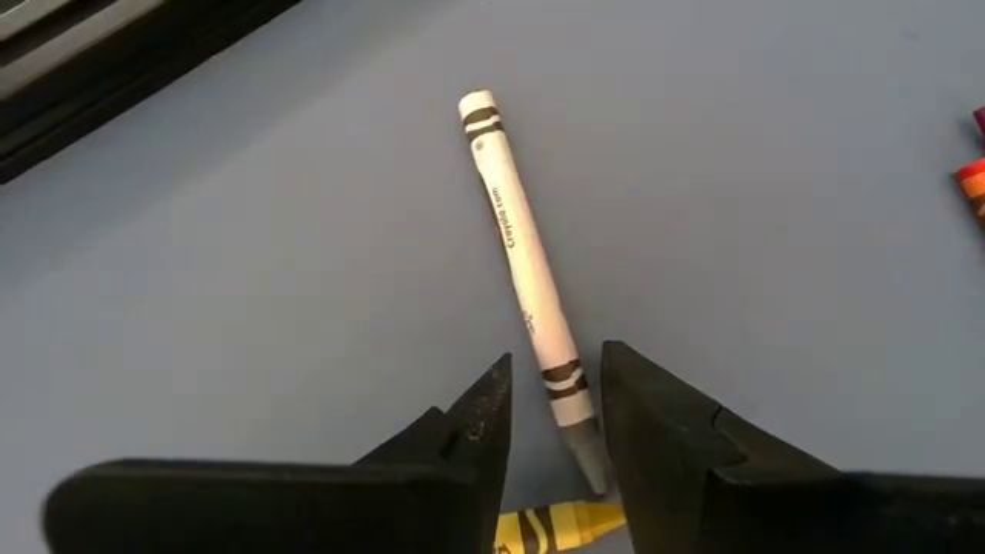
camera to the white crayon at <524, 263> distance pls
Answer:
The depth is 110 mm.
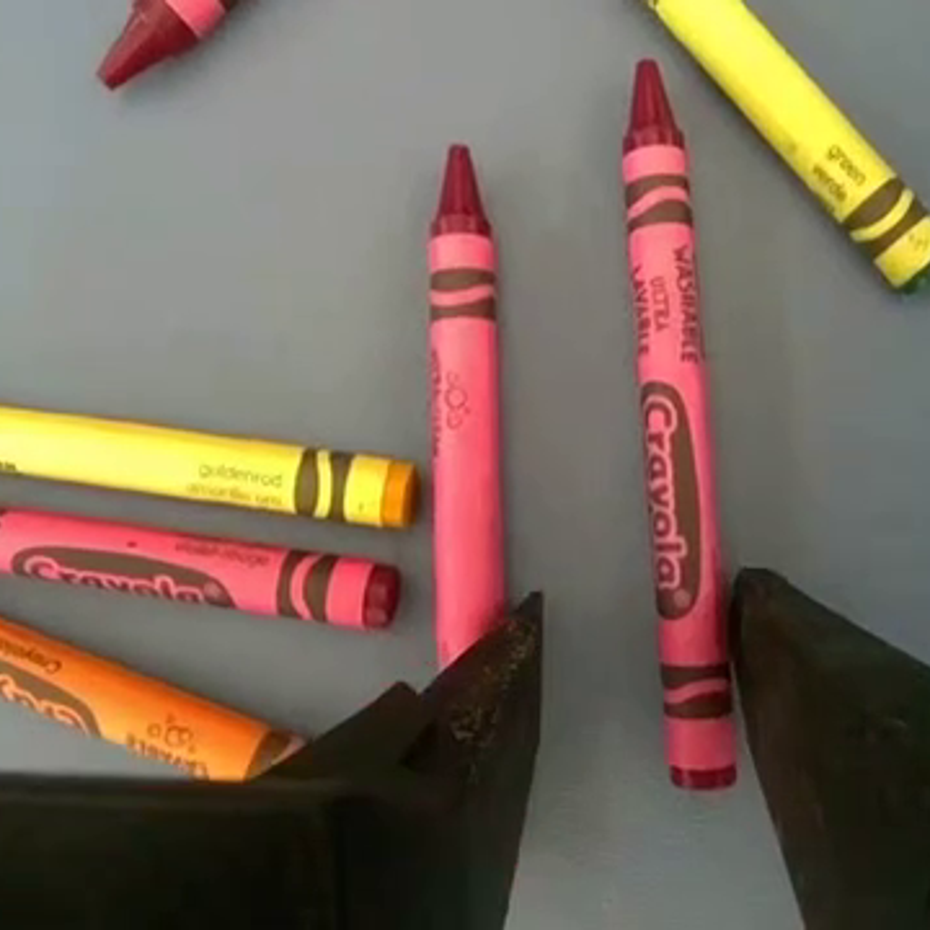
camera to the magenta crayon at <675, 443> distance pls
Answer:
The depth is 102 mm.
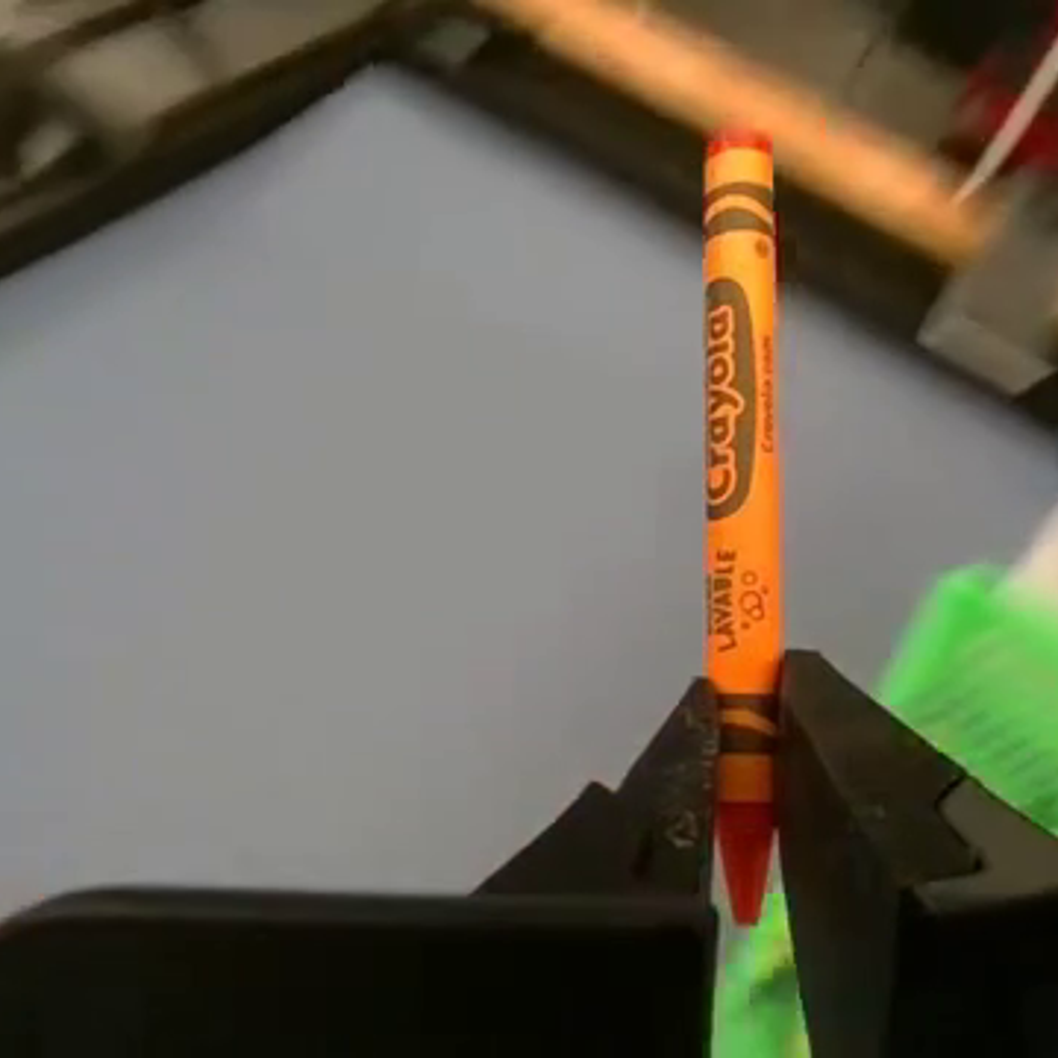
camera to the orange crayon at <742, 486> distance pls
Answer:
The depth is 106 mm.
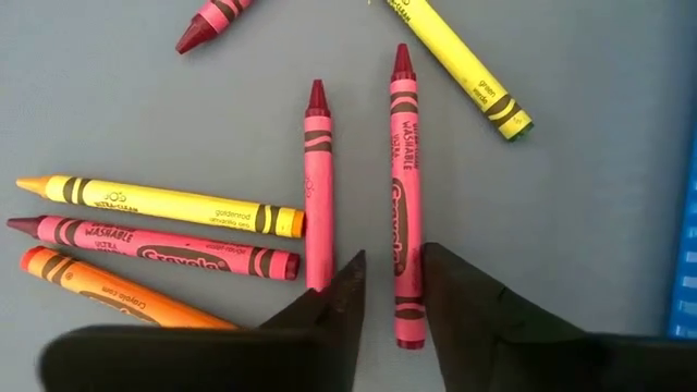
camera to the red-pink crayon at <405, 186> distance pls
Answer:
The depth is 102 mm.
